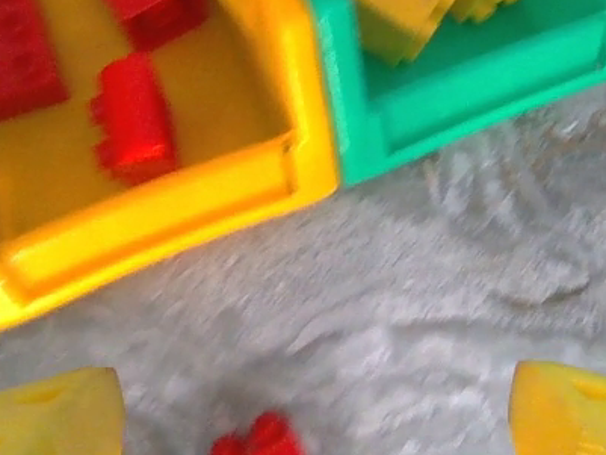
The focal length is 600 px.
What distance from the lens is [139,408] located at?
0.216 m

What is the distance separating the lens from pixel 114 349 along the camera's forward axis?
0.712 ft

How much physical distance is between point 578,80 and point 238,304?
0.147 meters

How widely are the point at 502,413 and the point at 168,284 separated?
13.3 cm

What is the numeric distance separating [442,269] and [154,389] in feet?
0.377

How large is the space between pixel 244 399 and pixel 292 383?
0.018m

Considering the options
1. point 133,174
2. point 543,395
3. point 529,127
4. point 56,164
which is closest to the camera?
point 543,395

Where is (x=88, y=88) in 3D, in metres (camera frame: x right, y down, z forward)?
(-0.082, -0.053, 0.222)

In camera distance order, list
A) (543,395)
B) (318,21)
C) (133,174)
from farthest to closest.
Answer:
(133,174) > (318,21) > (543,395)

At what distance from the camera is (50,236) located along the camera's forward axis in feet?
0.569

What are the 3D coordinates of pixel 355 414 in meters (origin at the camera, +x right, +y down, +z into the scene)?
(0.019, 0.068, 0.222)

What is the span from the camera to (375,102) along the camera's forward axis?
0.606 ft

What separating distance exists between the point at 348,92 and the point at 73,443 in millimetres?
123

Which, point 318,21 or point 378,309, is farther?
point 378,309

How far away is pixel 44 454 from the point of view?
7.2cm

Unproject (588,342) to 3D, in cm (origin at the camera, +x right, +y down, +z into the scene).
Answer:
(11.0, 4.4, 23.1)

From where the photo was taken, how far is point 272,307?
0.224 m

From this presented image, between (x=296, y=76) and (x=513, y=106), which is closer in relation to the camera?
(x=296, y=76)

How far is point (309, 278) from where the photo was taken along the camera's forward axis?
0.226 metres

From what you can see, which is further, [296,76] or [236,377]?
[236,377]

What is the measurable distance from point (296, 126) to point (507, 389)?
130 millimetres

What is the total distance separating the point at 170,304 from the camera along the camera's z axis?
0.221 meters

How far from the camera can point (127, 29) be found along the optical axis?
7.96 inches
